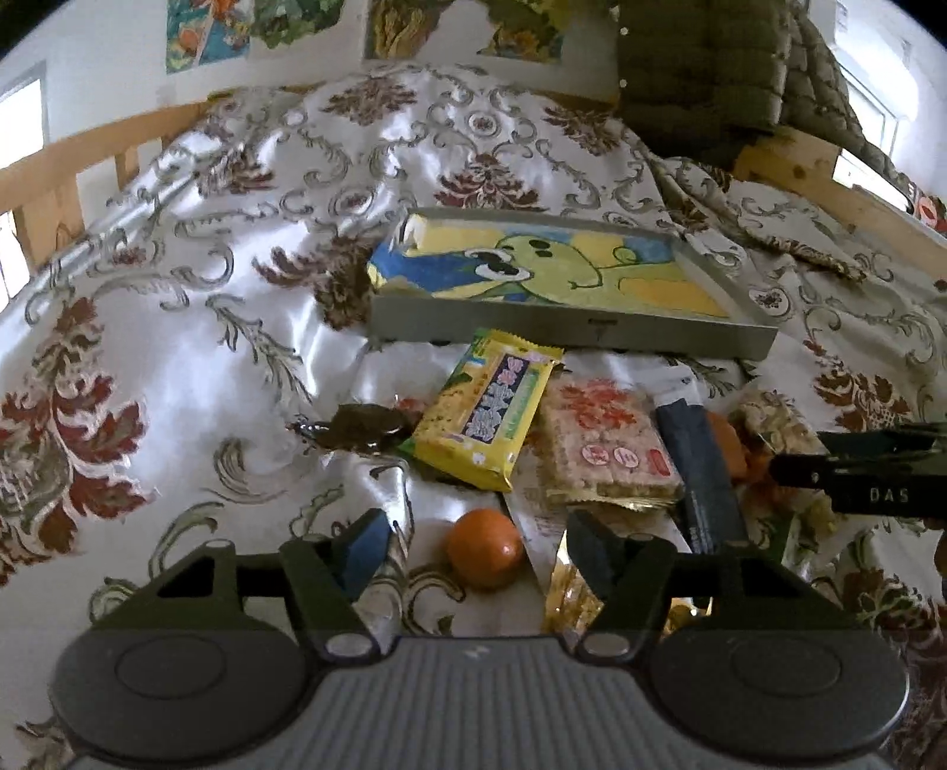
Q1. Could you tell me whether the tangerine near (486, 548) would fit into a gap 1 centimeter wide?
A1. no

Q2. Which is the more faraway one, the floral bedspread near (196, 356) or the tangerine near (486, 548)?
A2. the floral bedspread

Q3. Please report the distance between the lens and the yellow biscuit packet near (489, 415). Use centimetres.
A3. 23.2 centimeters

